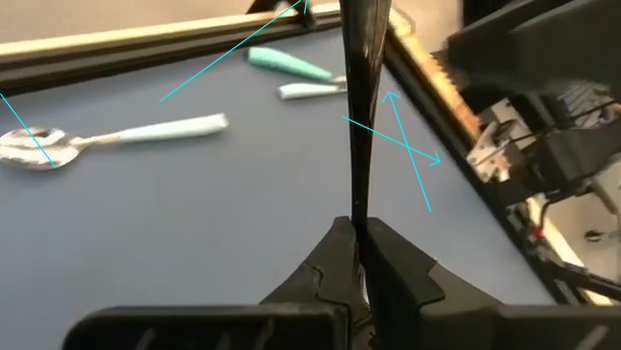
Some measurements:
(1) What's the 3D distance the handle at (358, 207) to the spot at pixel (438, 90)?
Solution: approximately 57.1 centimetres
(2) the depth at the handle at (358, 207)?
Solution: approximately 9.8 centimetres
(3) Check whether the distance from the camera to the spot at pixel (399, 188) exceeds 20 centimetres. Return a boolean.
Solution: true
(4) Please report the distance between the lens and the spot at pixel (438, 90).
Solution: approximately 60.4 centimetres
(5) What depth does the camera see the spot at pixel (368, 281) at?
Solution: approximately 9.2 centimetres
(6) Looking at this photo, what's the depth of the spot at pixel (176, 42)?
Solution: approximately 33.1 centimetres
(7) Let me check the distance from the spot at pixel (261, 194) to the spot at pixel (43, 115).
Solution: approximately 16.9 centimetres
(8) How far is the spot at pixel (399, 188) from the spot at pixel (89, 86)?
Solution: approximately 34.1 centimetres
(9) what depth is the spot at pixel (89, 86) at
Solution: approximately 27.8 centimetres
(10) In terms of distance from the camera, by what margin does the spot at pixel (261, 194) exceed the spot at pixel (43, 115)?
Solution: approximately 7.2 centimetres
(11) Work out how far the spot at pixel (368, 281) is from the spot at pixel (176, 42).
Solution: approximately 31.6 centimetres
